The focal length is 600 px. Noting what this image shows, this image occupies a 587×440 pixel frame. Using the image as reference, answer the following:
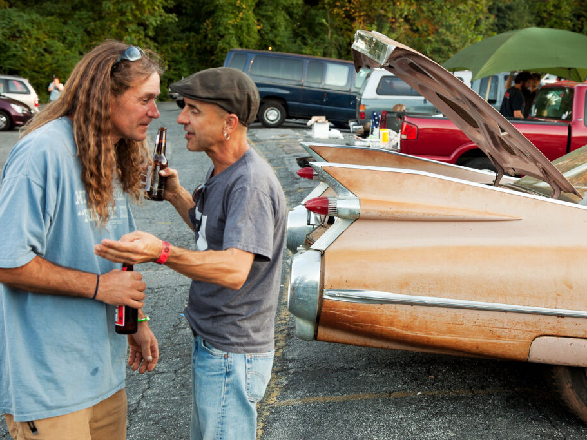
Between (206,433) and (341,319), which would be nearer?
(206,433)

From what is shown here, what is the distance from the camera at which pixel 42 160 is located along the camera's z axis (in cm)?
177

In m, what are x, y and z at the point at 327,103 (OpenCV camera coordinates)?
(1.00, -3.49, 18.00)

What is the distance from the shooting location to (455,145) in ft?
26.4

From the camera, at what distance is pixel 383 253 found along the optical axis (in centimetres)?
287

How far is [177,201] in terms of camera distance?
97.5 inches

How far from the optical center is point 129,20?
29424mm

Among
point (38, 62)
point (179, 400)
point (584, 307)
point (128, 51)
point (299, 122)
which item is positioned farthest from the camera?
point (38, 62)

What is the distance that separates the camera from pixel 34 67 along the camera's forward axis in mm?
28584

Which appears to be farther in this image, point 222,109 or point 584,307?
point 584,307

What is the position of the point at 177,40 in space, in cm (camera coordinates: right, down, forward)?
(-662, -1026, 3448)

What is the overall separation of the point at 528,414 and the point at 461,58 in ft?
32.5

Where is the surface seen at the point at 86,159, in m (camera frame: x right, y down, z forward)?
(-0.65, -0.19, 1.89)

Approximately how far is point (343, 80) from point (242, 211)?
663 inches

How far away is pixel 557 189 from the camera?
342 cm

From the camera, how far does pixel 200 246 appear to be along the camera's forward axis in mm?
2172

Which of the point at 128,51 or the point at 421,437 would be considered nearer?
the point at 128,51

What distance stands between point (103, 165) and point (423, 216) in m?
1.56

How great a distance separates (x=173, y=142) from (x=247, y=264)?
43.2ft

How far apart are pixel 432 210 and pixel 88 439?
5.87 feet

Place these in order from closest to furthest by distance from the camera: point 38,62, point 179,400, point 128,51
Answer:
point 128,51
point 179,400
point 38,62

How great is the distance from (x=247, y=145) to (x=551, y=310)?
1661 mm

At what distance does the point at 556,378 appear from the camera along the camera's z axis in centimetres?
310
